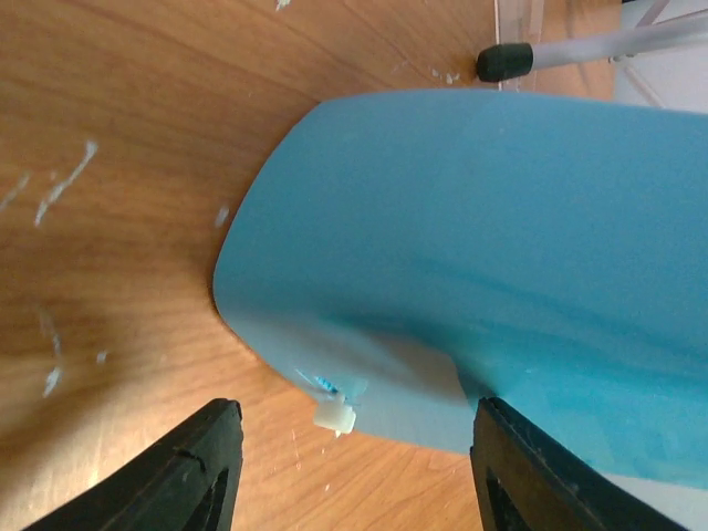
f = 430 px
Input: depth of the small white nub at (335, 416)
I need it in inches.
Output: 5.2 inches.
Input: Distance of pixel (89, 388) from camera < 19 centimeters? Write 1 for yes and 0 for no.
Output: 1
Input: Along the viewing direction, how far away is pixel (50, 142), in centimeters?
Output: 8.4 centimeters.
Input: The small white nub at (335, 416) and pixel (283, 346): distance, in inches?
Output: 1.3 inches.
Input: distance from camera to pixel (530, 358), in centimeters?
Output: 8.0 centimeters.
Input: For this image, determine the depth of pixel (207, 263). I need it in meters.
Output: 0.115 meters.
